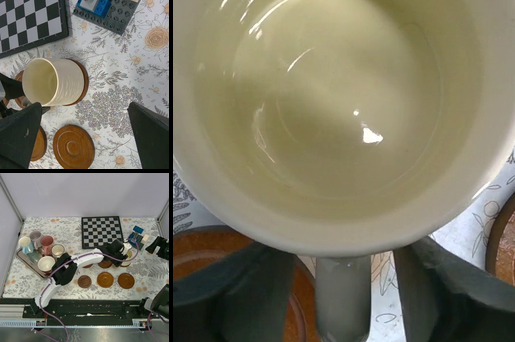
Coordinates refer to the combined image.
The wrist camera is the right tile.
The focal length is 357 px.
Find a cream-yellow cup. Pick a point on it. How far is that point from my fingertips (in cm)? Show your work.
Where the fingertips would meet: at (344, 229), depth ~ 14.9 cm
Cream-yellow cup: at (336, 106), depth ~ 10.3 cm
Ahead = object depth - fingertip depth = 10.3 - 14.9 = -4.6 cm
Right of the fingertips ~ -0.2 cm
Down from the fingertips ~ -4.1 cm
Total distance = sqrt(ahead**2 + right**2 + down**2) = sqrt((-4.6)**2 + (-0.2)**2 + (-4.1)**2) = 6.2 cm
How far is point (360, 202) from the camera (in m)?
0.093
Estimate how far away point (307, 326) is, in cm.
18.0
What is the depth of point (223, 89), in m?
0.094
